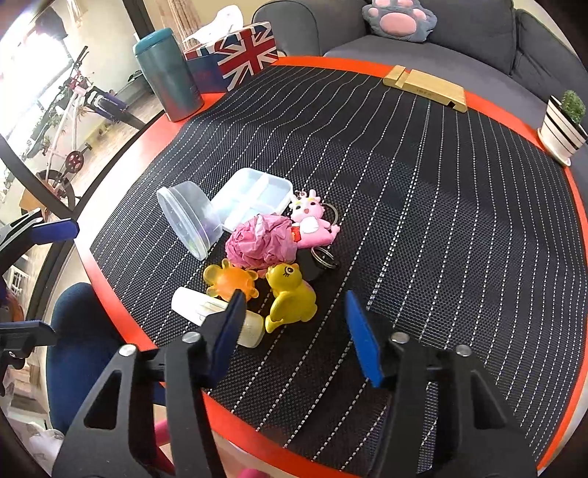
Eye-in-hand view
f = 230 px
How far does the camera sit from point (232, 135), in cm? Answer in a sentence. It's about 23.0 cm away.
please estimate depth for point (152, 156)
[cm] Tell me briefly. About 26.0 cm.
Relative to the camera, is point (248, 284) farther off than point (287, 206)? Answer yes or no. no
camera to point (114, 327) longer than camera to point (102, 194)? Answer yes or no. no
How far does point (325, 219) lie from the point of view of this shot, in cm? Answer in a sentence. Point (325, 219) sits about 16.4 cm away.
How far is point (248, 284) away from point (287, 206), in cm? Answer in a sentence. It's about 6.5 cm.
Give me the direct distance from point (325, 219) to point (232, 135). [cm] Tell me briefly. Close to 15.2 cm.
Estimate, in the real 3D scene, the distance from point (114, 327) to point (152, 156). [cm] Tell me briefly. Approximately 22.8 cm.
